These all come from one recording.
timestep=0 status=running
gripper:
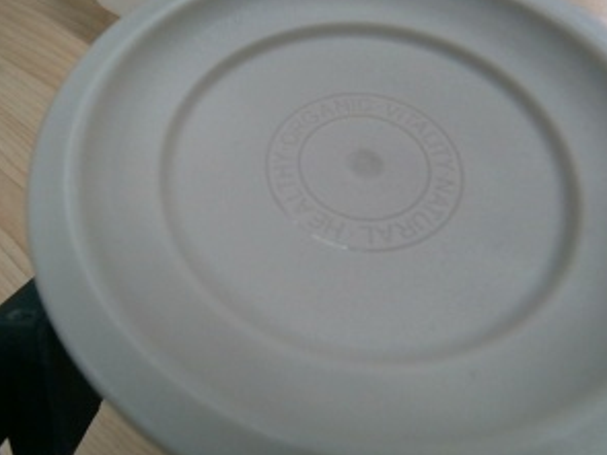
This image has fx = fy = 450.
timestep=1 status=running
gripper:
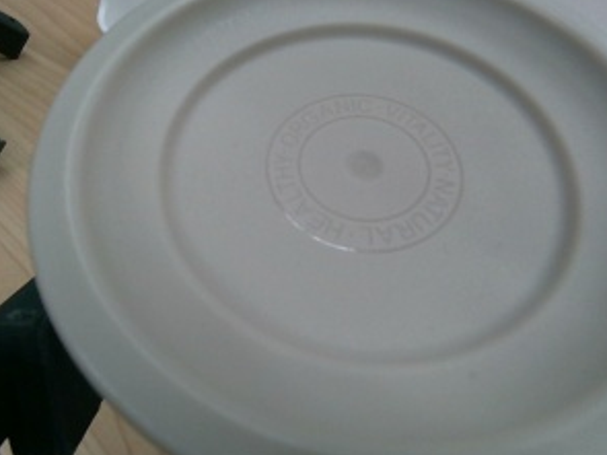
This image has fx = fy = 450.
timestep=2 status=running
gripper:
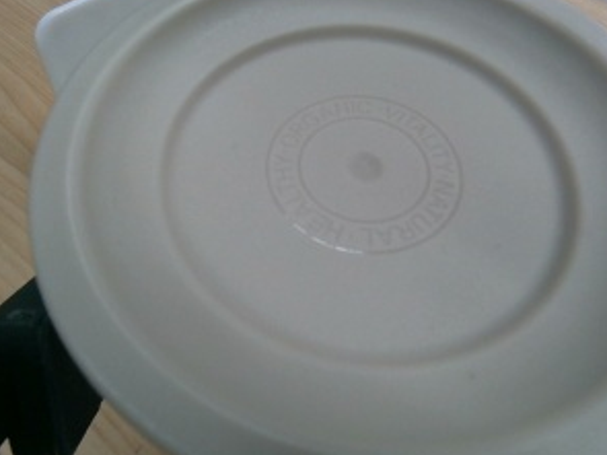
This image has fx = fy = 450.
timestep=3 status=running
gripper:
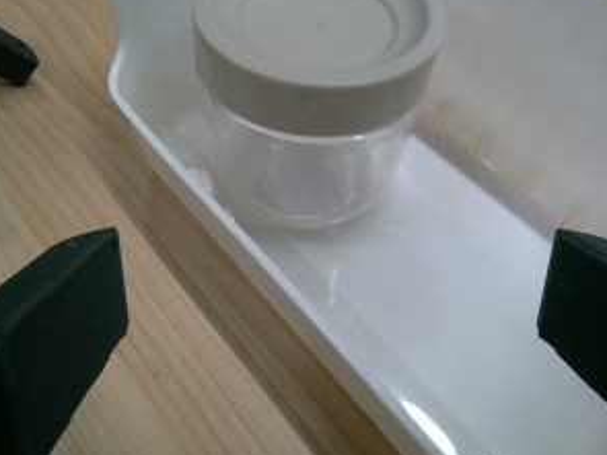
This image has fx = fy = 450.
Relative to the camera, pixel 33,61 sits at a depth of 22 centimetres.
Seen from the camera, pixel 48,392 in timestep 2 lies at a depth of 6 centimetres.
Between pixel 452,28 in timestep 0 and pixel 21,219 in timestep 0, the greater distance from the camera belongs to pixel 21,219 in timestep 0.
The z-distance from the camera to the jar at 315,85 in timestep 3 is 12 centimetres.
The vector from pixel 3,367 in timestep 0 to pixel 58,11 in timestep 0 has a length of 27 centimetres.
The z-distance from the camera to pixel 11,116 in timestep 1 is 25 centimetres.
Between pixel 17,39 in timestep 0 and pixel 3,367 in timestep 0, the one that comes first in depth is pixel 3,367 in timestep 0.
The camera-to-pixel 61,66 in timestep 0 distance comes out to 24 centimetres.
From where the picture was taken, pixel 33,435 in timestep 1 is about 6 centimetres away.
